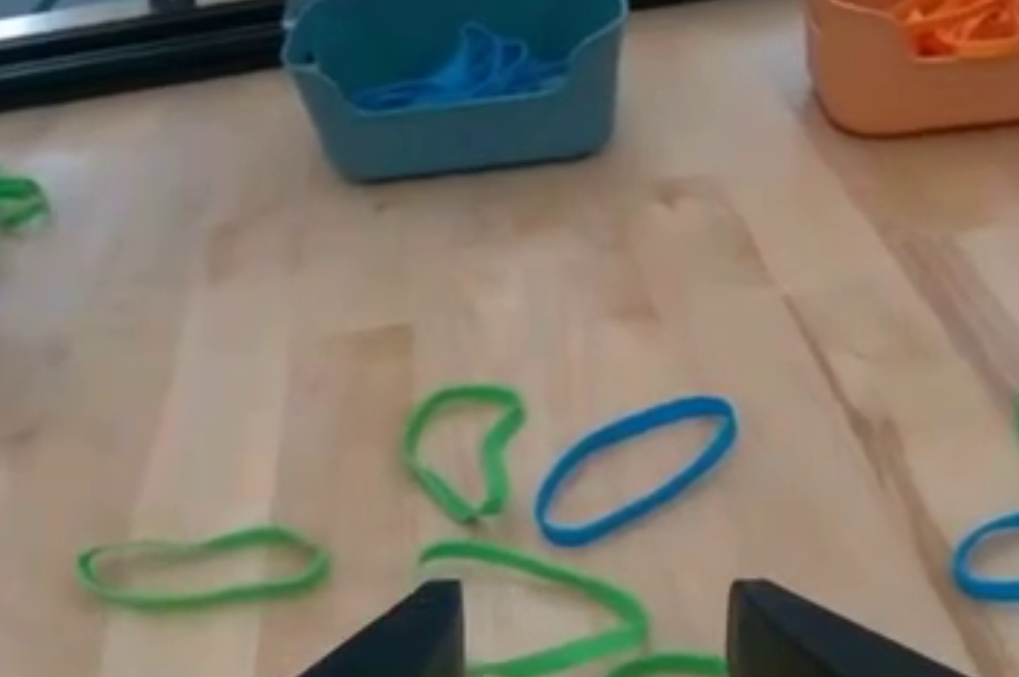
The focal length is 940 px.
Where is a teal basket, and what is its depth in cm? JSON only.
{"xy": [374, 36], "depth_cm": 48.1}
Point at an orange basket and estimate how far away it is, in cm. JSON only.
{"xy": [965, 33], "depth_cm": 40.3}
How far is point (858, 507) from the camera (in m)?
0.27
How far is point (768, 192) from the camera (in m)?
0.40
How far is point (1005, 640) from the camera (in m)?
0.24
